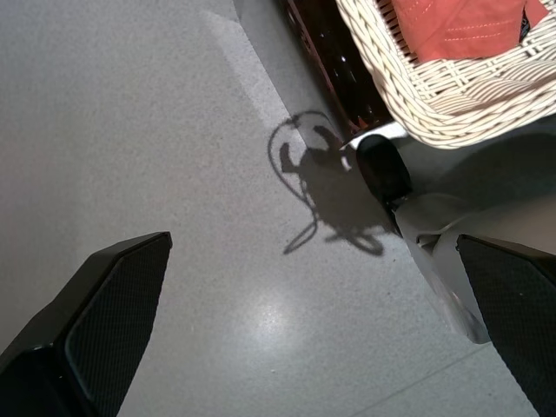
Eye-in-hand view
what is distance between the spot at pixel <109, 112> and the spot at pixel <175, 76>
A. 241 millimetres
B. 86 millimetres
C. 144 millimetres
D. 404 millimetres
C. 144 millimetres
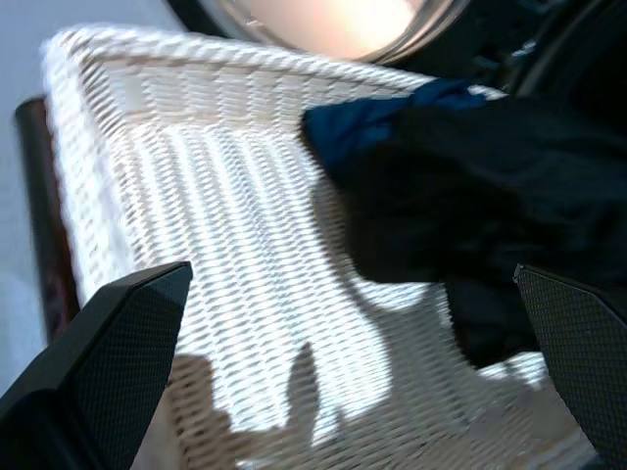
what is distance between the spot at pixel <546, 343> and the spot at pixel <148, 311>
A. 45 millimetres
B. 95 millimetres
B. 95 millimetres
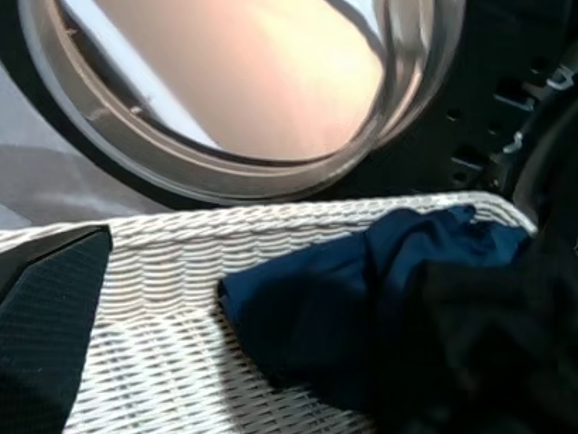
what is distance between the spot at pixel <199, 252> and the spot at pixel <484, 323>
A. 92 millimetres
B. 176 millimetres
B. 176 millimetres
